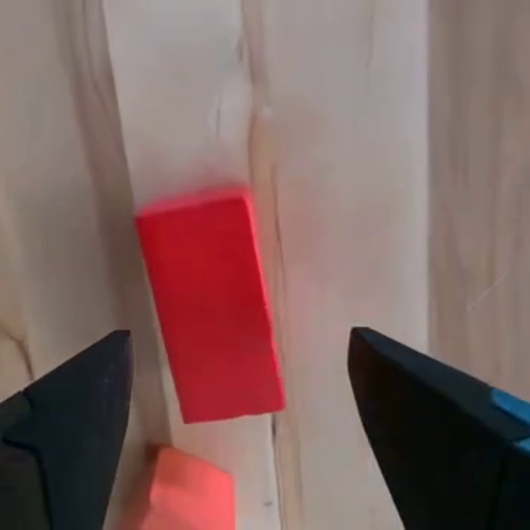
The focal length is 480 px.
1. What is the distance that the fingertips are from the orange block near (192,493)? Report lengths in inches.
Approximately 3.1 inches.
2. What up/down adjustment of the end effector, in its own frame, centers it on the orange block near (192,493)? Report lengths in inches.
Down by 2.8 inches.
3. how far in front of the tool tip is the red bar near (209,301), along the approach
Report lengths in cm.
Approximately 2.0 centimeters.
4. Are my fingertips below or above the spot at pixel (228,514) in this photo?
Above.
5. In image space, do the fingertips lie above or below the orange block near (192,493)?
Above.
